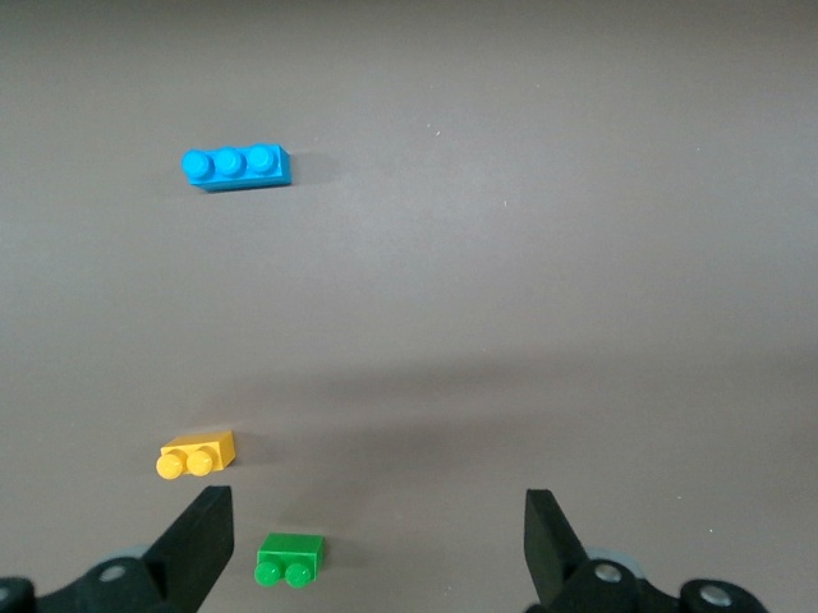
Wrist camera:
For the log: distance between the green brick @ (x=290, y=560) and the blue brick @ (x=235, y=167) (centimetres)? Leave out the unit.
40

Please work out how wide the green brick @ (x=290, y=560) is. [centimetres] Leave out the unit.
7

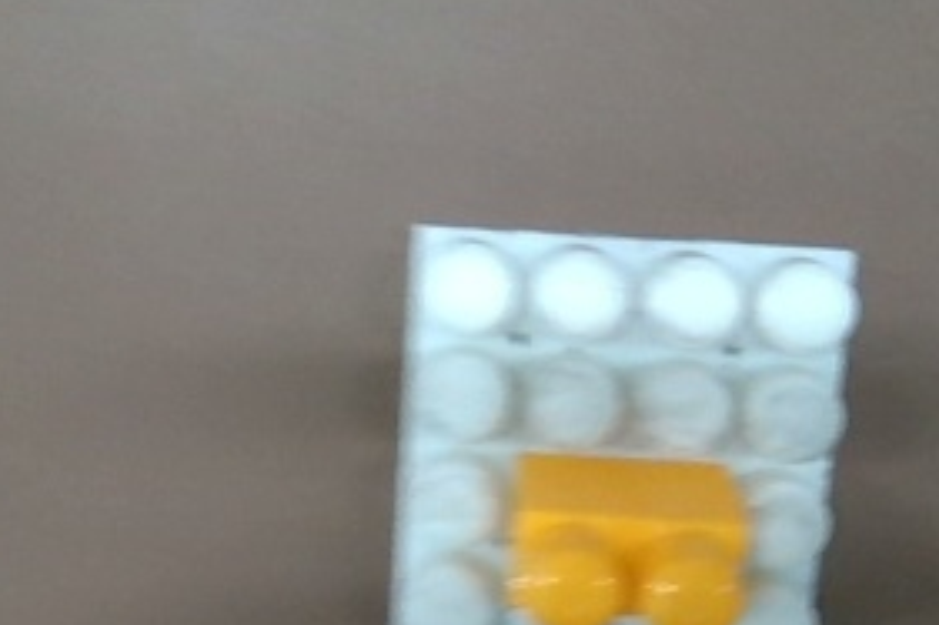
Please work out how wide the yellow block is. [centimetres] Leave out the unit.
6

